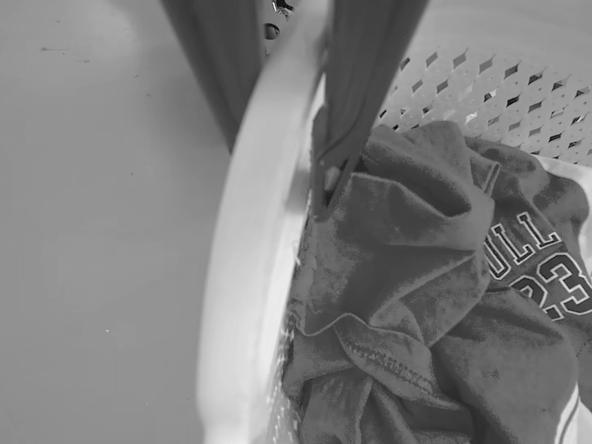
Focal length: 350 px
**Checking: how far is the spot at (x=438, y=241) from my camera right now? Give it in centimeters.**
14.1cm

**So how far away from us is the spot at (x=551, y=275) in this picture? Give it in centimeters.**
16.9cm

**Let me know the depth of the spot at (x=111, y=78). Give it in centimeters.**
43.8cm

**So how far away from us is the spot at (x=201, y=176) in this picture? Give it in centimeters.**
40.5cm

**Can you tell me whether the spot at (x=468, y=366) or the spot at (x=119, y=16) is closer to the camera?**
The spot at (x=468, y=366)

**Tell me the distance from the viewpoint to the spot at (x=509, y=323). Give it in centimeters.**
16.0cm

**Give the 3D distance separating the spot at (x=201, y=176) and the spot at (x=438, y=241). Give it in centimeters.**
31.7cm

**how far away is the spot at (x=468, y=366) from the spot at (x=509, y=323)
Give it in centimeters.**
3.0cm

